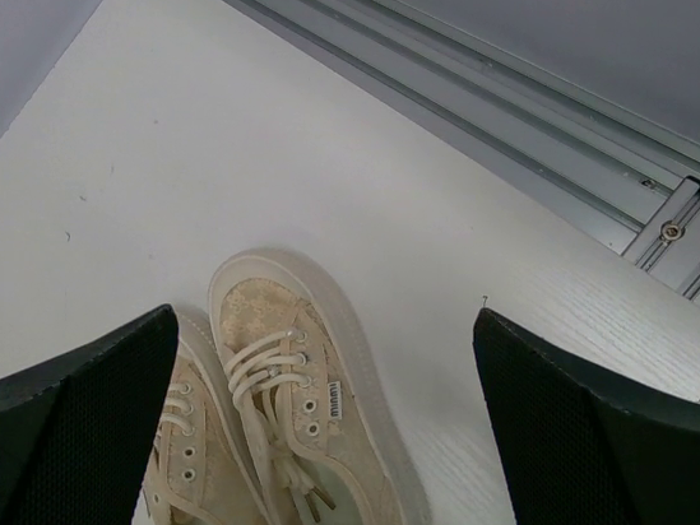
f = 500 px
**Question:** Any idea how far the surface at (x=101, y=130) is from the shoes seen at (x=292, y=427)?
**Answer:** The actual distance between the surface at (x=101, y=130) and the shoes seen at (x=292, y=427) is close to 0.401 m.

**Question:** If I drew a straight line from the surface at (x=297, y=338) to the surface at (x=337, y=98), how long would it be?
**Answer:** Measured point to point, the surface at (x=297, y=338) and the surface at (x=337, y=98) are 0.214 m apart.

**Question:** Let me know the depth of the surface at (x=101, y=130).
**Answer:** The distance from the camera to the surface at (x=101, y=130) is 0.519 m.

